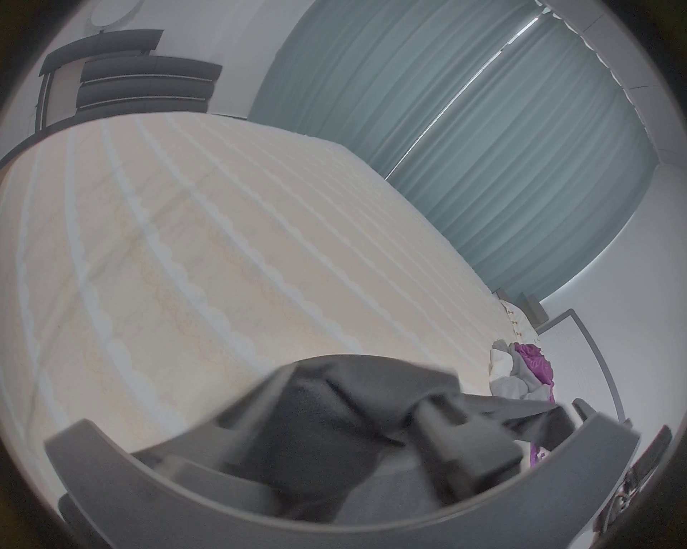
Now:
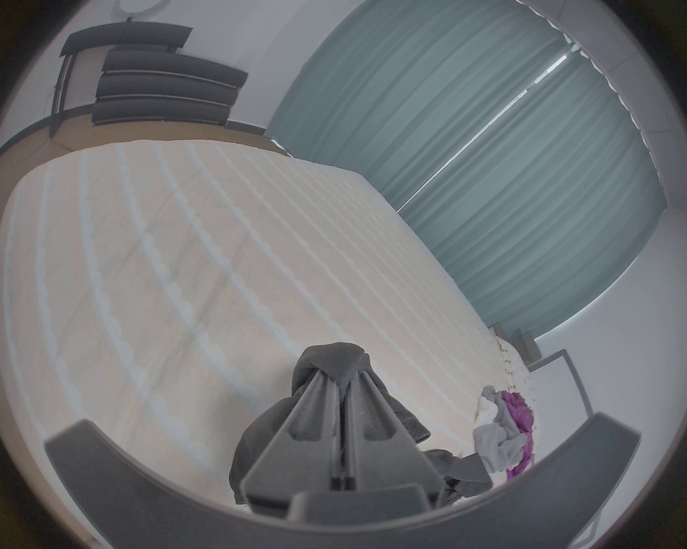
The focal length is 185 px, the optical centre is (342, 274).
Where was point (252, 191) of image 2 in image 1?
[224, 142]
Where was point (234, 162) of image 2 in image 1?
[208, 124]
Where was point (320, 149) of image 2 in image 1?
[302, 128]
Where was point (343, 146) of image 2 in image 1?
[325, 122]
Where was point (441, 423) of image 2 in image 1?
[450, 368]
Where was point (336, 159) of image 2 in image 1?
[319, 136]
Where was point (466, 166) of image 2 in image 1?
[450, 127]
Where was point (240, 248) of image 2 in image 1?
[205, 176]
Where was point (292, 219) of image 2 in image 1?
[264, 162]
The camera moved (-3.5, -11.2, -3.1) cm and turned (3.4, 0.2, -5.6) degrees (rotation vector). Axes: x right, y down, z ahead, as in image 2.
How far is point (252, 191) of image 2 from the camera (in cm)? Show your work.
Same point in image 1: (224, 142)
Lens distortion: too large to triangulate
Depth by eye ≈ 34.6 cm
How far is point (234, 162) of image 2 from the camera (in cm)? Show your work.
Same point in image 1: (208, 124)
Lens distortion: too large to triangulate
Depth by eye ≈ 36.4 cm
